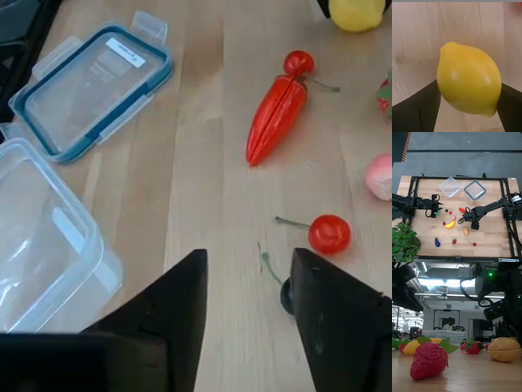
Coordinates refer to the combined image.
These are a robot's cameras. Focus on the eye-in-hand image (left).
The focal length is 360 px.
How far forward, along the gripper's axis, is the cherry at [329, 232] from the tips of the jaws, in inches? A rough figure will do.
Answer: 4 inches.
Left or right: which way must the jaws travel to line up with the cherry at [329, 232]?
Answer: Right.
